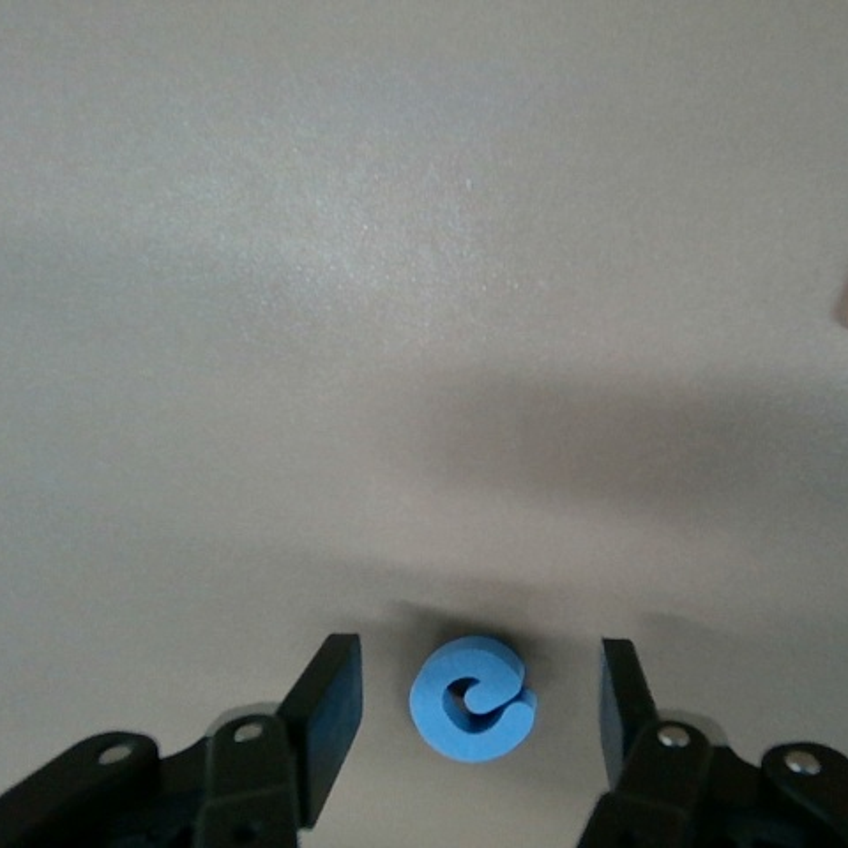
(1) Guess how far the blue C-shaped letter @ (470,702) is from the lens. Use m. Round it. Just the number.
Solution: 0.18
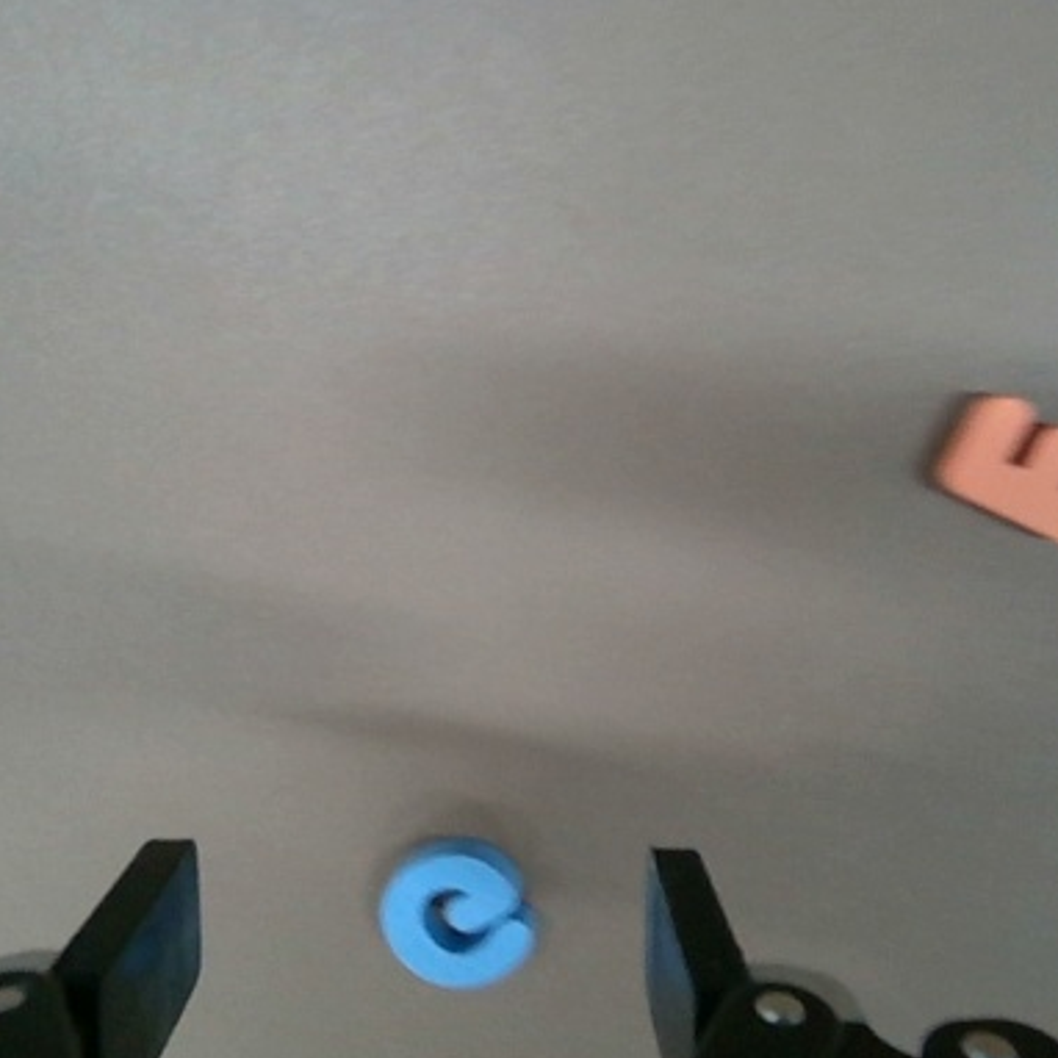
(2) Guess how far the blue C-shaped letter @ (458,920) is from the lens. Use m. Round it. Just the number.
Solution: 0.23
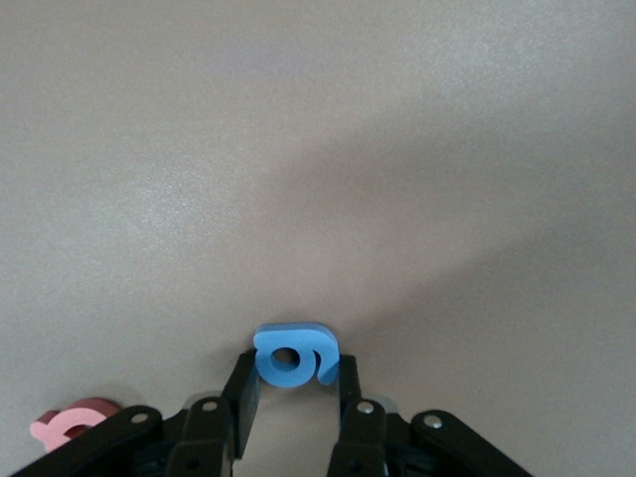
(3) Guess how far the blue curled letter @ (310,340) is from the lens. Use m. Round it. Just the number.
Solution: 0.15
